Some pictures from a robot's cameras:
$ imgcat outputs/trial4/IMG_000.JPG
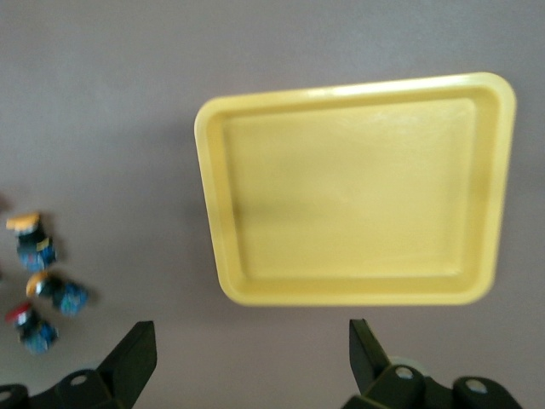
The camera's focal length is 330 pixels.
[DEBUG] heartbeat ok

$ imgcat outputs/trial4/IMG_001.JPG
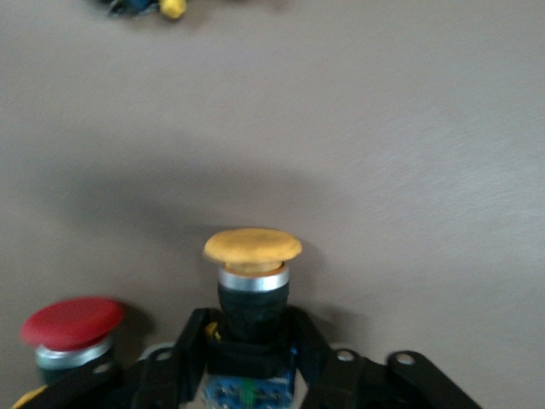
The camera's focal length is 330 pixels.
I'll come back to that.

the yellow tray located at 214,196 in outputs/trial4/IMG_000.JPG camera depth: 40 cm
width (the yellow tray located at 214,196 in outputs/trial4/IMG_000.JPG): 33 cm
